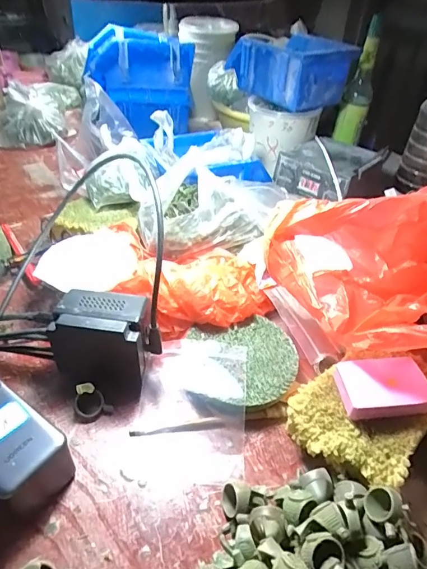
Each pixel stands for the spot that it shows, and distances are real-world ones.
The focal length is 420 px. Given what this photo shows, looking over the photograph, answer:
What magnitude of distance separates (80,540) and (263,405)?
0.17 metres

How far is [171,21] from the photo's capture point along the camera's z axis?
1.05 meters

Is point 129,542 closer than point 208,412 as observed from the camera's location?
Yes

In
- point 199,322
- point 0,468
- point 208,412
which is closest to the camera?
point 0,468

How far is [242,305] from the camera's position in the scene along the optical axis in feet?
1.36

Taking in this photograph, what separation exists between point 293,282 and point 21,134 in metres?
0.58

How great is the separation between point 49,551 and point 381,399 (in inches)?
10.40

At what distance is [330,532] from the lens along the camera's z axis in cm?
26.6

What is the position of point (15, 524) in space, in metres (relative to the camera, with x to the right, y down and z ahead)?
(-0.140, 0.169, 0.293)

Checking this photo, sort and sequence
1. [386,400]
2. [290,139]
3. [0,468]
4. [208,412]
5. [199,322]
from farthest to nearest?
1. [290,139]
2. [199,322]
3. [208,412]
4. [386,400]
5. [0,468]

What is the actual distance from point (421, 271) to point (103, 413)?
316mm

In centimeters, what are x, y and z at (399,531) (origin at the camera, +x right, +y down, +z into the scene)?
(12.4, 16.5, 27.7)

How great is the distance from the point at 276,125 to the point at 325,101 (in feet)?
0.30

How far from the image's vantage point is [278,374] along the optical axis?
38.2cm

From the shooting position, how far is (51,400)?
0.37 metres

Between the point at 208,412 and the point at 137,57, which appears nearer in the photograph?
the point at 208,412

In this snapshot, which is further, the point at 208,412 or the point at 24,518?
the point at 208,412

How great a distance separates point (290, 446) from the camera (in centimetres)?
35.2

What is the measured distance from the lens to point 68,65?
98.3cm

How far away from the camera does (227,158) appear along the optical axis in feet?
1.98

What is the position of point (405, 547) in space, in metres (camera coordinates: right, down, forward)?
(0.125, 0.171, 0.270)

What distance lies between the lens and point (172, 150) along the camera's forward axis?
0.64m

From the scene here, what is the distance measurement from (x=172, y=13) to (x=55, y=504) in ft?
3.57
